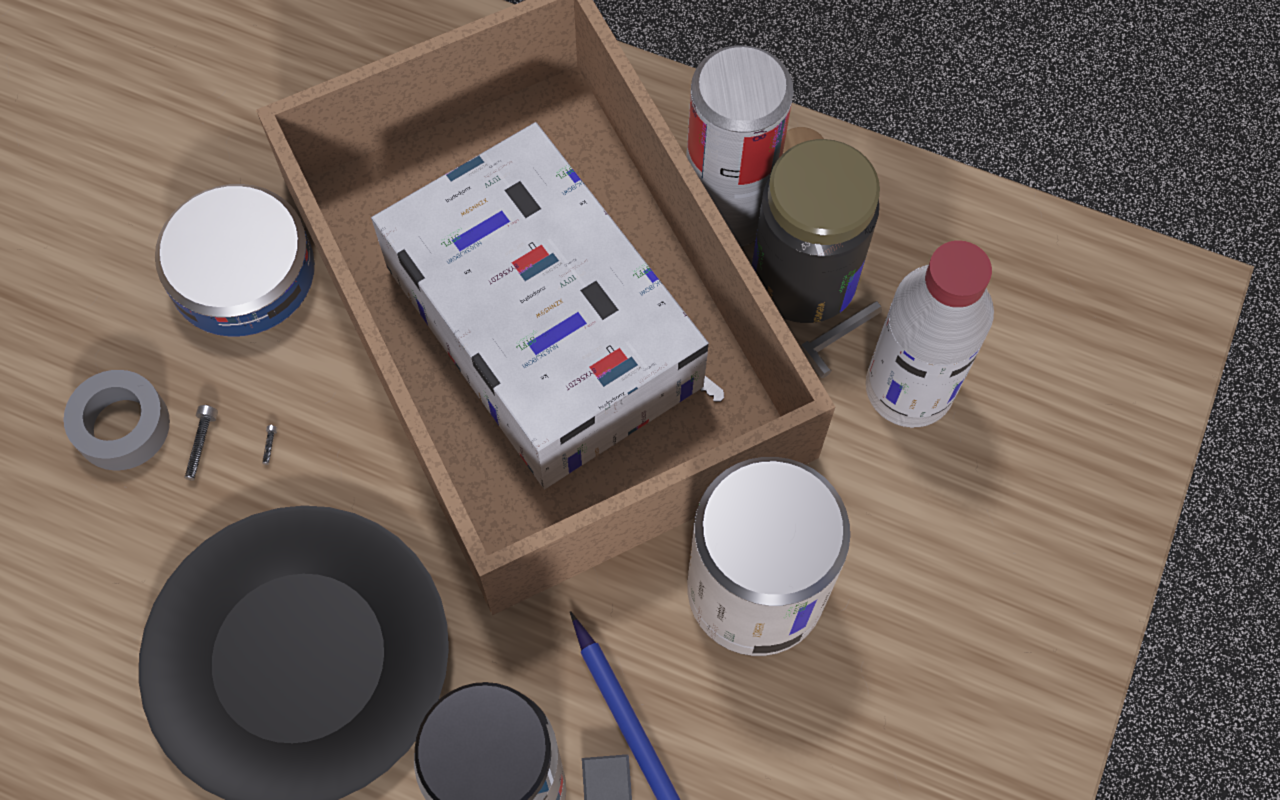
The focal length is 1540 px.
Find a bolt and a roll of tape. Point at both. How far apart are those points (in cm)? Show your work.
Bolt: pixel (269, 443), depth ≈ 85.3 cm
Roll of tape: pixel (100, 398), depth ≈ 85.6 cm
Offset across the image ≈ 9.8 cm
Depth offset = 85.6 − 85.3 = 0.3 cm
Distance = √(offset across the image² + depth offset²) = √(9.8² + 0.3²) = 9.8 cm
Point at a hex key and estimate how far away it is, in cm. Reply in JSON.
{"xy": [835, 335], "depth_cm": 87.9}
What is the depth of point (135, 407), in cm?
86.6
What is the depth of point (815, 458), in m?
0.854
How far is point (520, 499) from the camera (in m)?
0.843
